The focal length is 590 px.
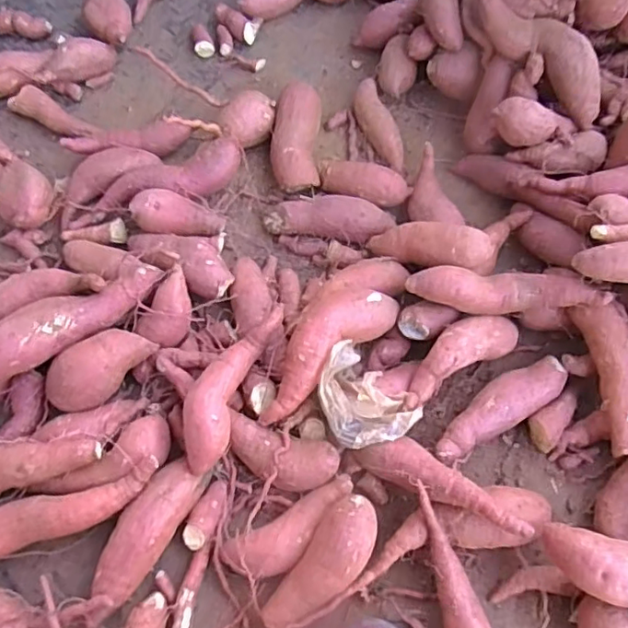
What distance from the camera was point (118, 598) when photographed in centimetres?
46.6

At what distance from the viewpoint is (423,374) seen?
53.3cm

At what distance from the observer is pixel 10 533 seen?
18.85 inches

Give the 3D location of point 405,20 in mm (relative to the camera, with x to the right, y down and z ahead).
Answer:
(118, -379, 757)

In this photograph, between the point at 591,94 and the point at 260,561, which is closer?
the point at 260,561

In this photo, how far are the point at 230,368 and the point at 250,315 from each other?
2.73 inches

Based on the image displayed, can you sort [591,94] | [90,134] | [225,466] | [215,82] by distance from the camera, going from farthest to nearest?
[215,82] → [90,134] → [591,94] → [225,466]

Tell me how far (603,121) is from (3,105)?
2.345 feet

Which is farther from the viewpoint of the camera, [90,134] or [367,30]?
[367,30]

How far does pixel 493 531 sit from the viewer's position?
47.8 centimetres

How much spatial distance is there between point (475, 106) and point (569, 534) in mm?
487

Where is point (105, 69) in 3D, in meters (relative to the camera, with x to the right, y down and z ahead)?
(-0.273, -0.320, 0.769)

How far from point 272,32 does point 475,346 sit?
55.0 centimetres

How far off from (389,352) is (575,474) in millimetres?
207

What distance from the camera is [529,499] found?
0.497 metres

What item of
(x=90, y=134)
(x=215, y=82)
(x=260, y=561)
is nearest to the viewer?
(x=260, y=561)

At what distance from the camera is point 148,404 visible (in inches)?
21.30

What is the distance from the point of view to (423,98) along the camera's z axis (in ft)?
2.503

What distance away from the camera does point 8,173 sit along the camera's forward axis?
65.4 centimetres

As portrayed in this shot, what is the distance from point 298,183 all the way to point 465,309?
0.799ft

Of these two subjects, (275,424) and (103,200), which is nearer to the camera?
(275,424)

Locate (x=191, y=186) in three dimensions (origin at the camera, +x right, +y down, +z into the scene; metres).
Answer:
(-0.136, -0.142, 0.652)

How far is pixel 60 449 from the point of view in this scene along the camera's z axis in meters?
0.487
